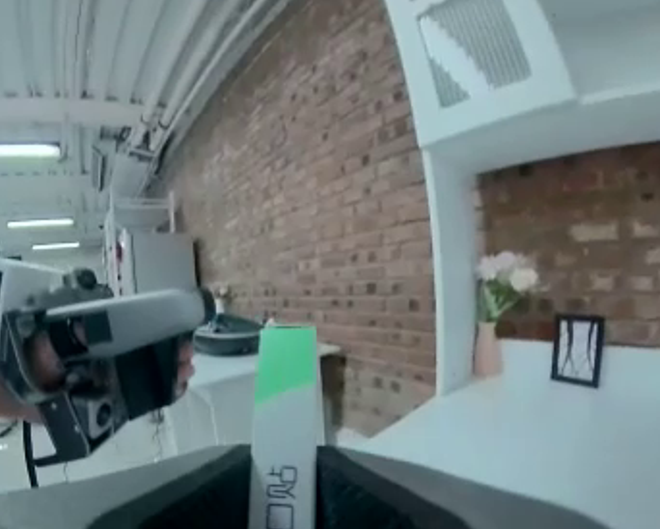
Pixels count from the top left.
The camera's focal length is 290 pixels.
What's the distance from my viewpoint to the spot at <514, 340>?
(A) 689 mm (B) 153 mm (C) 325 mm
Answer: (A) 689 mm
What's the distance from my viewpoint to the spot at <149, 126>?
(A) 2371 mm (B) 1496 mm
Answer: (A) 2371 mm
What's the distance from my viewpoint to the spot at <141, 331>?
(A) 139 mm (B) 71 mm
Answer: (A) 139 mm
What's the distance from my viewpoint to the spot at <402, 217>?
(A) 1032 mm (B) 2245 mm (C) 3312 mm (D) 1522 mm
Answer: (A) 1032 mm
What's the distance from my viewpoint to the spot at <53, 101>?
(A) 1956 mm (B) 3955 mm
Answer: (A) 1956 mm
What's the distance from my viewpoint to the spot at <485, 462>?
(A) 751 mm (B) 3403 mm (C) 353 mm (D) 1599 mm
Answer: (C) 353 mm
